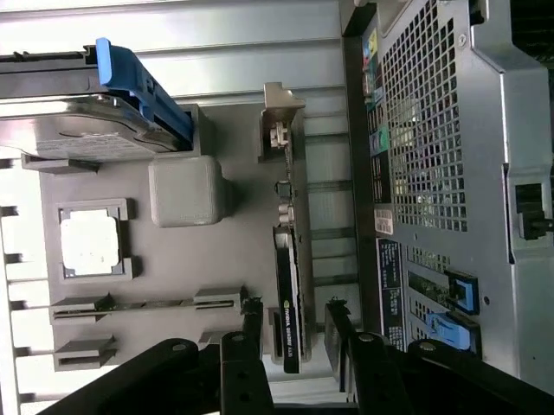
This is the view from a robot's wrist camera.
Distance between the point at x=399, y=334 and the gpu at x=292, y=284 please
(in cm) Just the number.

12.4

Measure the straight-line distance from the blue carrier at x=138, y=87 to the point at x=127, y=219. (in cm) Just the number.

15.7

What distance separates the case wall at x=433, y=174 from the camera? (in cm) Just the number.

17.2

